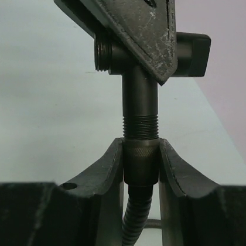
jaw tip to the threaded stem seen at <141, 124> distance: 3cm.
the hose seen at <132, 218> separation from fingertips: 5cm.
